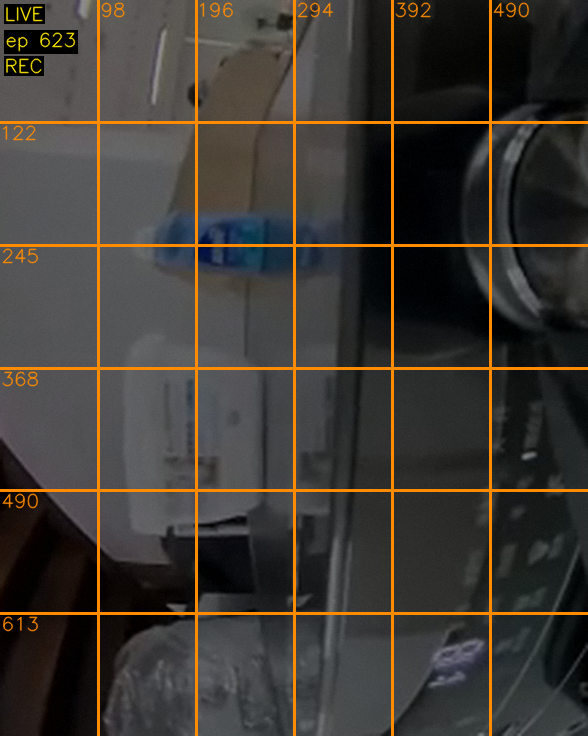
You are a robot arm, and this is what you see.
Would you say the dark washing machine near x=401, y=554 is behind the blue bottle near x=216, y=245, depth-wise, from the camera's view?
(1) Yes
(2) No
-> (2) No
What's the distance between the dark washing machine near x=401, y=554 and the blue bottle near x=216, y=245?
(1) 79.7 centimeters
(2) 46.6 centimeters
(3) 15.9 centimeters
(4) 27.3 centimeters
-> (4) 27.3 centimeters
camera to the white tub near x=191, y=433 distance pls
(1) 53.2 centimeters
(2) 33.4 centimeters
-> (2) 33.4 centimeters
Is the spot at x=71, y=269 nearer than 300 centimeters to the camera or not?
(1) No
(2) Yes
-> (2) Yes
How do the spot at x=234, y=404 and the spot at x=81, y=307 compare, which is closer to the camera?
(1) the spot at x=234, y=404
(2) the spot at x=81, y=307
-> (1) the spot at x=234, y=404
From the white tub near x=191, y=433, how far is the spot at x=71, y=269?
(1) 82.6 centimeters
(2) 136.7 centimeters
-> (2) 136.7 centimeters
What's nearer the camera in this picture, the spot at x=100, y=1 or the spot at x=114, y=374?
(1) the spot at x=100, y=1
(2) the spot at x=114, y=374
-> (2) the spot at x=114, y=374
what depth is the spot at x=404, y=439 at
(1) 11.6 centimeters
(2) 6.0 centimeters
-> (1) 11.6 centimeters
